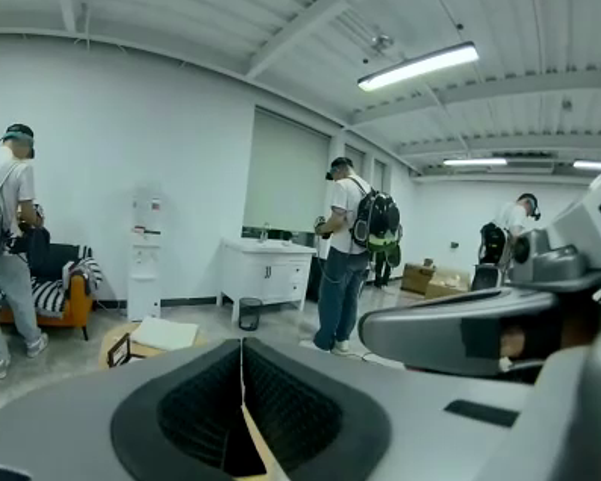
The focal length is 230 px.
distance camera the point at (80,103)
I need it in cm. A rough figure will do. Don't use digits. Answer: One hundred twenty-one centimetres.
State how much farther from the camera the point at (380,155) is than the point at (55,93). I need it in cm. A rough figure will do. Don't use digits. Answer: Three hundred thirty-five centimetres.
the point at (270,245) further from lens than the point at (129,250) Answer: Yep.
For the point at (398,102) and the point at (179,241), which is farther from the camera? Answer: The point at (398,102).
